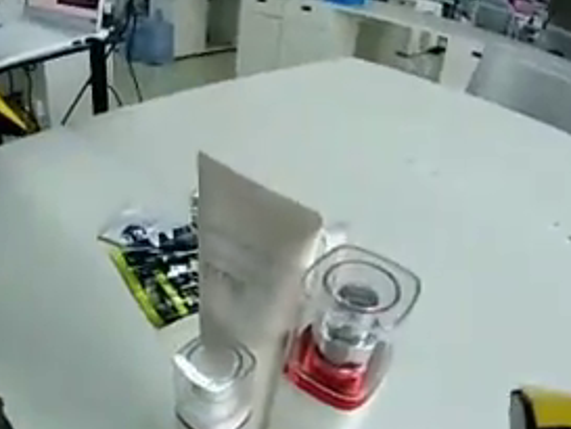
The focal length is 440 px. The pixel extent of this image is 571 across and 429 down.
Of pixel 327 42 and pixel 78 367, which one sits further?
pixel 327 42

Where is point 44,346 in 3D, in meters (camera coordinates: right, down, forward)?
(-0.181, 0.102, 0.288)

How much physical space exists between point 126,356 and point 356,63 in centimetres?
105.0

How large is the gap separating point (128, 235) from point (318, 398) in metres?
0.309

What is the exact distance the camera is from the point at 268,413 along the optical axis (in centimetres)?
19.2

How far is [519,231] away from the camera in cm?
50.7

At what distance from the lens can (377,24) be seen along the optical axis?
2977 mm

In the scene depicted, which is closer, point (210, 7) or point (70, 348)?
point (70, 348)

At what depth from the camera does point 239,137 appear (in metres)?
0.641

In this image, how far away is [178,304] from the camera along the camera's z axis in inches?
13.66

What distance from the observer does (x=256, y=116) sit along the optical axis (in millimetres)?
725

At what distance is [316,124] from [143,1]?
3.356 meters

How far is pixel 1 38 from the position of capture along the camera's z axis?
607 mm

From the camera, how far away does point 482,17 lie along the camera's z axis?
3.169 meters

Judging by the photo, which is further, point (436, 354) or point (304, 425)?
point (436, 354)

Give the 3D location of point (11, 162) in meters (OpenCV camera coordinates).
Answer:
(-0.369, -0.069, 0.510)

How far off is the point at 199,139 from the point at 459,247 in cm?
38.3
